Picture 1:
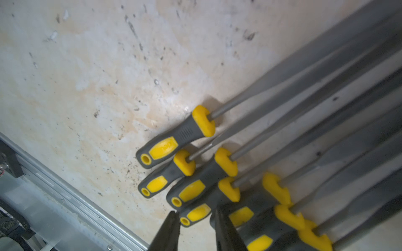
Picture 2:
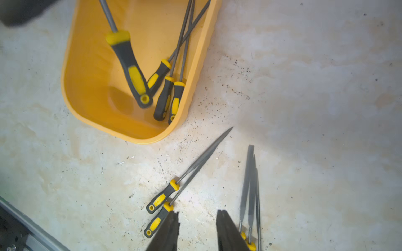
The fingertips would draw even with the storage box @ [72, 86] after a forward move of 5in.
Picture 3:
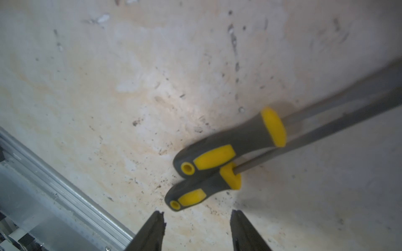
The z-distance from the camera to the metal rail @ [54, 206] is 9in.
